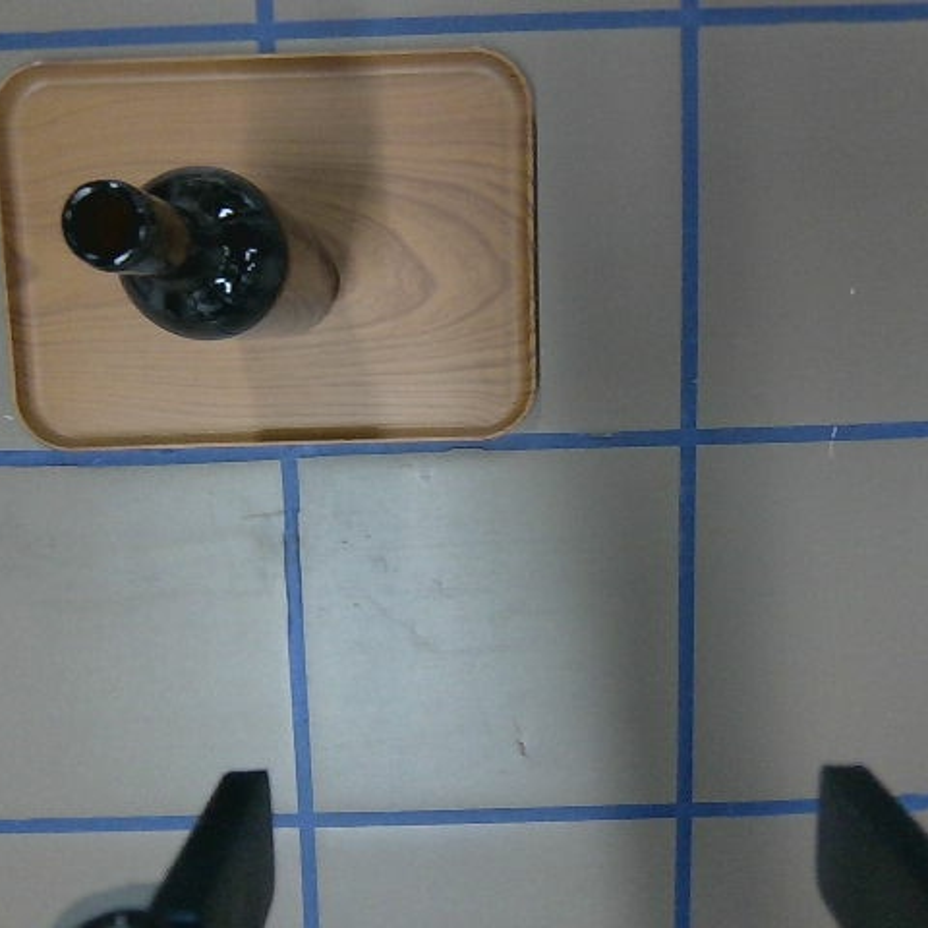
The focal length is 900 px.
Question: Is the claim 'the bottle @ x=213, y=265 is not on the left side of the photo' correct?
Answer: No

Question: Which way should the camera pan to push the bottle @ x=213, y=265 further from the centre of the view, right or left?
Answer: Right

